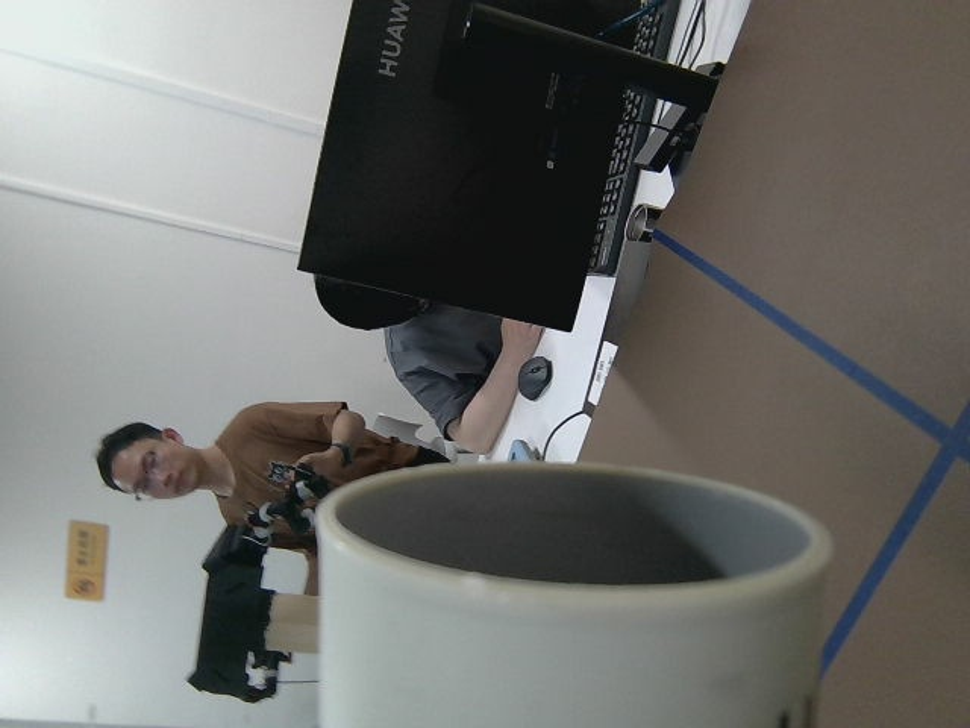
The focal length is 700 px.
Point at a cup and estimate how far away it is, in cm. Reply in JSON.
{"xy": [503, 595], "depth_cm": 8.7}
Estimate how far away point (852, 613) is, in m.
0.397
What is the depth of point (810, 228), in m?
0.495
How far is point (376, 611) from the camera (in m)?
0.094
